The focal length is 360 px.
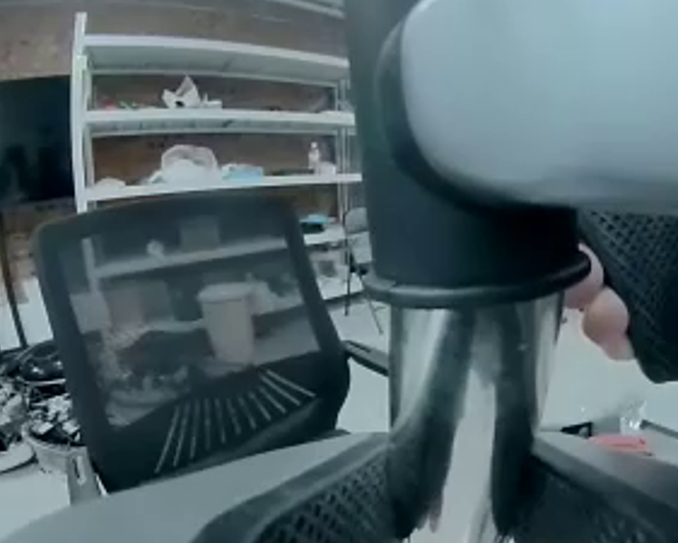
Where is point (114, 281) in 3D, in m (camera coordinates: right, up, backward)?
(-0.239, -0.011, -0.388)

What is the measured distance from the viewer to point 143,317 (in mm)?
402

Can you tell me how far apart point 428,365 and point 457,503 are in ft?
0.122

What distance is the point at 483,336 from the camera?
6.1cm

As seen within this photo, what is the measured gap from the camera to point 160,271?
413mm

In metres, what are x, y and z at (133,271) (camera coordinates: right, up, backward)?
(-0.222, -0.001, -0.397)

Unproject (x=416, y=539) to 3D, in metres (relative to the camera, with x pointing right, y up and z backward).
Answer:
(0.017, -0.073, -0.086)

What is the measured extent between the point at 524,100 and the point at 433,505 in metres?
0.087

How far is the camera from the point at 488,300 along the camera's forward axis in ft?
0.191

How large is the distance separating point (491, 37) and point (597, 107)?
16 mm

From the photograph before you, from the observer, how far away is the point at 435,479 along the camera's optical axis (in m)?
0.073

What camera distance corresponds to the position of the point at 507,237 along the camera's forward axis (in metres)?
0.056

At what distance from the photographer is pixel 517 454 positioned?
0.071 meters

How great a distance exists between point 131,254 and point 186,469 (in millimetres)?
228

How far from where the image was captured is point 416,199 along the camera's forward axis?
6.0 cm

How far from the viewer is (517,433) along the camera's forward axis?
6.9cm
